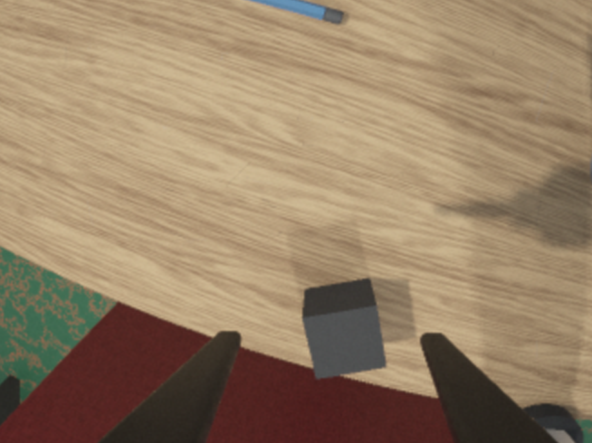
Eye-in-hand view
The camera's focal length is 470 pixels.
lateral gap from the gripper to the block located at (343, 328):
Right by 0.2 inches.
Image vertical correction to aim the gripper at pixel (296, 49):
Up.
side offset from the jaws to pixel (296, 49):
Left by 0.8 inches.
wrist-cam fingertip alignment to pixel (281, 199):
Left by 1.2 inches, then up by 0.3 inches.
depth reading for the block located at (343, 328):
9.4 inches.
